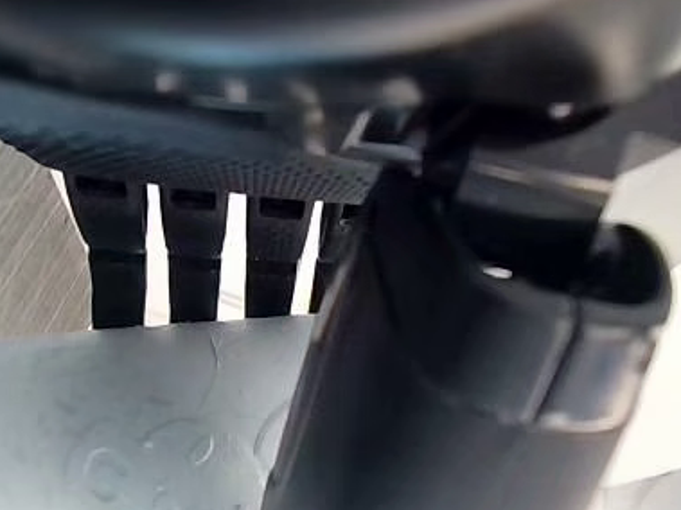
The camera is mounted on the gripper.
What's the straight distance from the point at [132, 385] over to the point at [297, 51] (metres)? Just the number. 0.080
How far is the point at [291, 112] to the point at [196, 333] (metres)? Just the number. 0.073
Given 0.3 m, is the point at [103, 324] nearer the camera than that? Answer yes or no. yes
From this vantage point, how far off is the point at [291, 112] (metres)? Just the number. 0.054
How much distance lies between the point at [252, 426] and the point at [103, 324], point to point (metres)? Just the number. 0.053
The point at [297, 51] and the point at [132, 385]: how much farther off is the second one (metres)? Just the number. 0.057
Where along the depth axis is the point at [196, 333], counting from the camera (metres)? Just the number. 0.115
